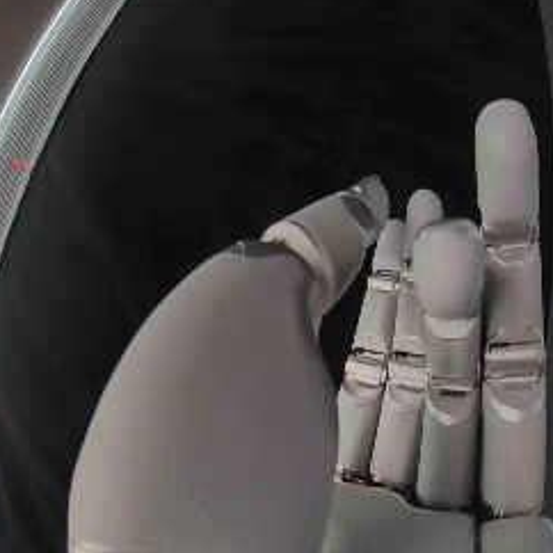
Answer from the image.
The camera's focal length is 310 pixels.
- which is nearer, the spot at pixel [110, 21] or the spot at pixel [92, 90]
= spot at pixel [92, 90]
- Is the spot at pixel [346, 28] farther from the camera than the spot at pixel [35, 412], or is it the other way around?
= spot at pixel [35, 412]
- How far away does the spot at pixel [531, 53] sit from the point where this was shot (inches)? Just the number.
= 18.0
- How far away does the spot at pixel [346, 62] sit from the point where this was shot (inches)? Just the number.
= 23.2
- i need the depth for the spot at pixel [346, 81]
Give it in inches. Just the number.
= 22.8
- Straight-line distance, the spot at pixel [346, 81] to the spot at pixel [92, 90] (inches)? Just the number.
= 40.2
